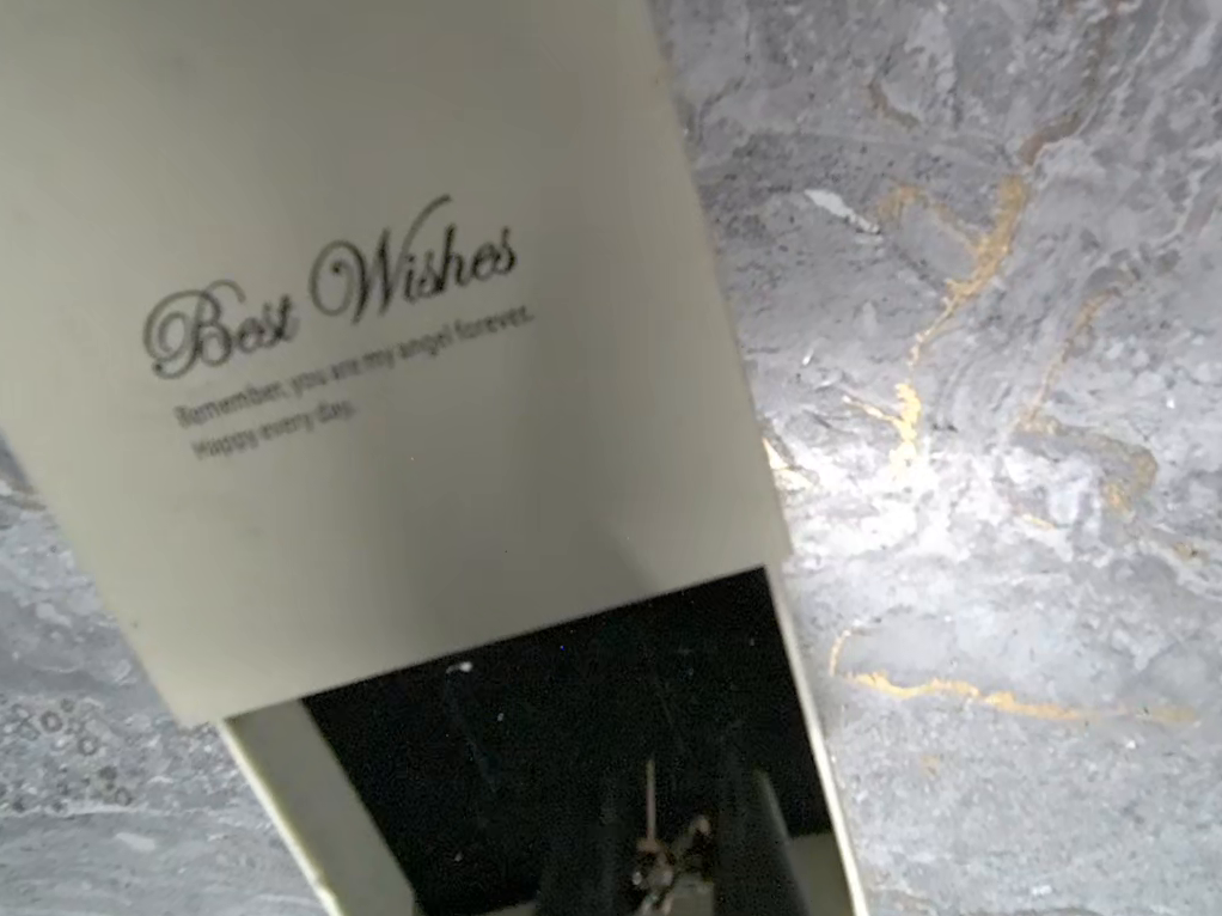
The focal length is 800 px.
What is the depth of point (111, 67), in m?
0.075
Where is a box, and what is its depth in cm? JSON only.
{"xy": [258, 150], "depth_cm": 7.7}
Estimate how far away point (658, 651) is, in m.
0.116
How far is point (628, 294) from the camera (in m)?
0.083
